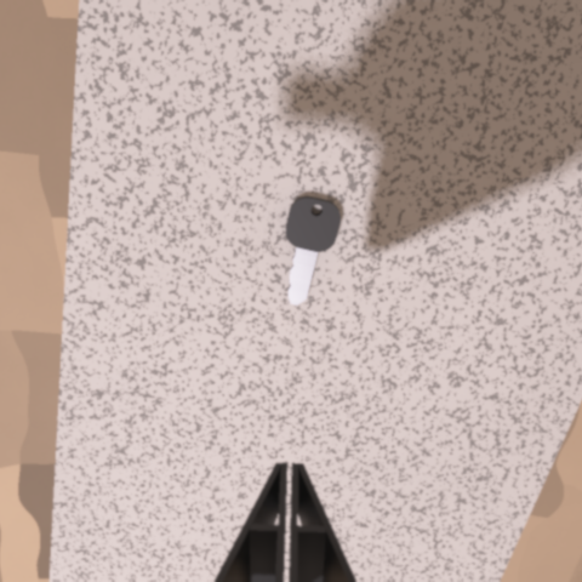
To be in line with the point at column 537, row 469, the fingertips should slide 10 cm right.
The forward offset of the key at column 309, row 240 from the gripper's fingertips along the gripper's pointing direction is 8 cm.
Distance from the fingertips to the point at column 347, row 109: 12 cm.
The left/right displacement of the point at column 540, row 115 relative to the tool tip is 8 cm right.
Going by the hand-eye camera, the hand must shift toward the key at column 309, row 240 up.
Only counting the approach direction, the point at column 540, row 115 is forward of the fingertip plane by 9 cm.
